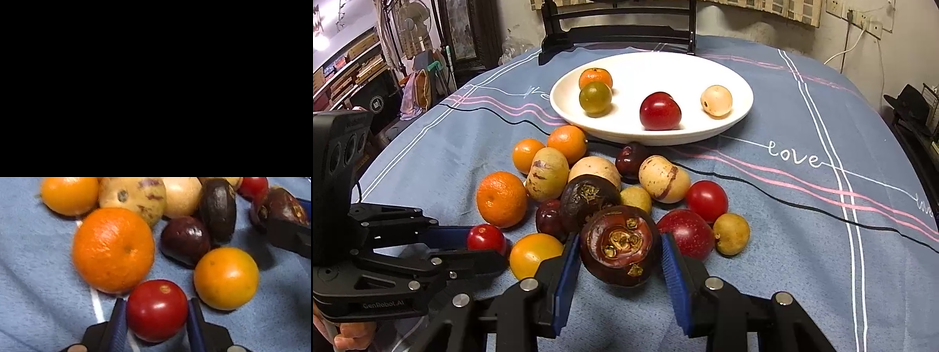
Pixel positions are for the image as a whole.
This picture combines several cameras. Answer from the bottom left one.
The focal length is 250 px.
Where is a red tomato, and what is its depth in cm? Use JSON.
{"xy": [157, 310], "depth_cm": 10.7}
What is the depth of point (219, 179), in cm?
15.8
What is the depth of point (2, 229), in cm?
14.1
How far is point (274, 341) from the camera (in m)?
0.14
